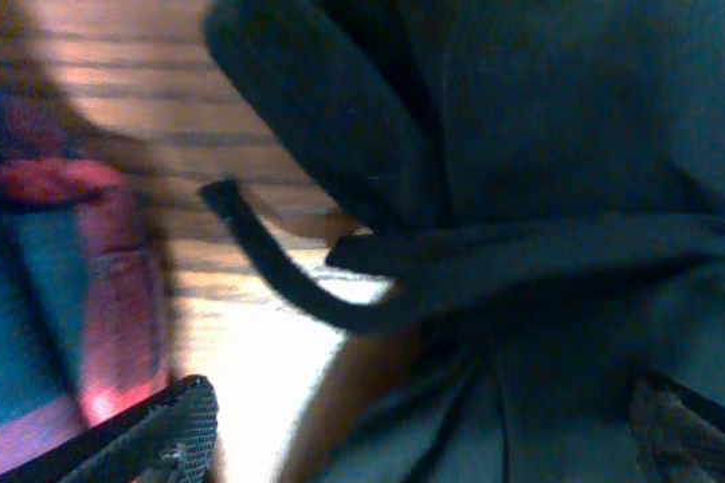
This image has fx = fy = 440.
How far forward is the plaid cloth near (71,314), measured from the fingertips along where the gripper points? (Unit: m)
0.011
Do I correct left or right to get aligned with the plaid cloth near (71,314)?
left
